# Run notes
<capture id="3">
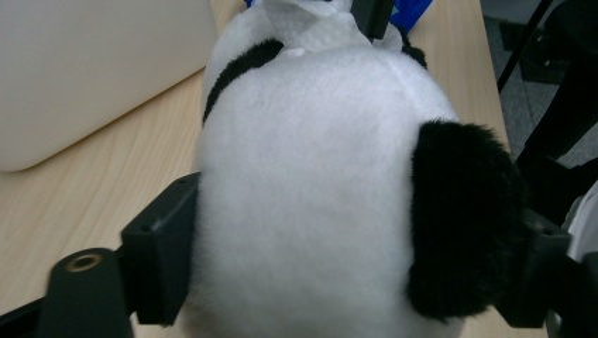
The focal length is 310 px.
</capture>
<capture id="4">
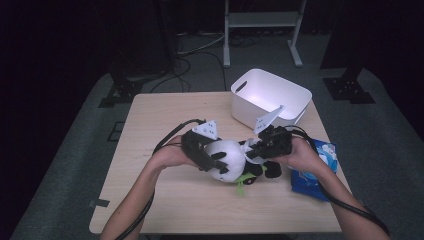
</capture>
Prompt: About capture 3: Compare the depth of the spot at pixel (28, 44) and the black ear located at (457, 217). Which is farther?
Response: The spot at pixel (28, 44).

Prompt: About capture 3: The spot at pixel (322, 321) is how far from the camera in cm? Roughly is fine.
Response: 7 cm.

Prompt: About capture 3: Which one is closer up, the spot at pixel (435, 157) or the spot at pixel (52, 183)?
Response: The spot at pixel (435, 157).

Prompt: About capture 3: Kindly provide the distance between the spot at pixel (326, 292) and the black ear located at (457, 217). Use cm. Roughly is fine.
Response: 3 cm.

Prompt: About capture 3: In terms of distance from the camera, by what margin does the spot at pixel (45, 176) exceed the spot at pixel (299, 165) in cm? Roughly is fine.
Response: 20 cm.

